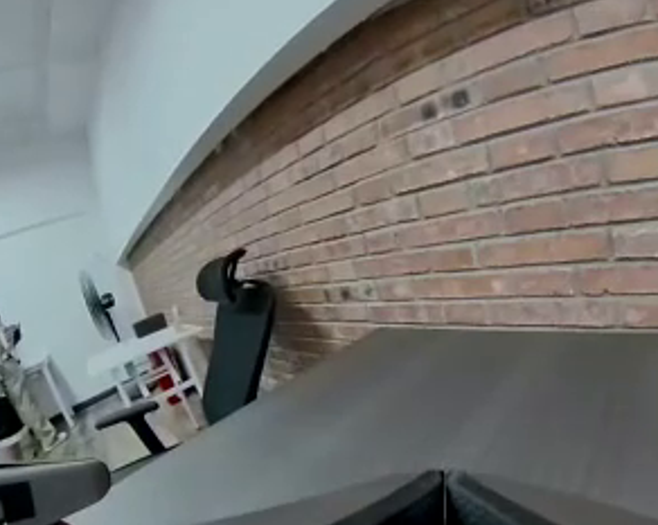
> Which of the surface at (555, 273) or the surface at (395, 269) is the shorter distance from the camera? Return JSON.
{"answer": "surface at (555, 273)"}
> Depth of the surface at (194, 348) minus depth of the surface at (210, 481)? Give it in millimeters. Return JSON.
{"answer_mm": 2070}
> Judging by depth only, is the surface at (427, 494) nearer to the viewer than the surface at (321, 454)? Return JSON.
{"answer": true}
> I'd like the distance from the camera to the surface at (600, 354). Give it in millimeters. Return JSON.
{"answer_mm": 369}
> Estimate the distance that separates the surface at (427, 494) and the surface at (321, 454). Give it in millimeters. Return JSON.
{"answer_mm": 364}
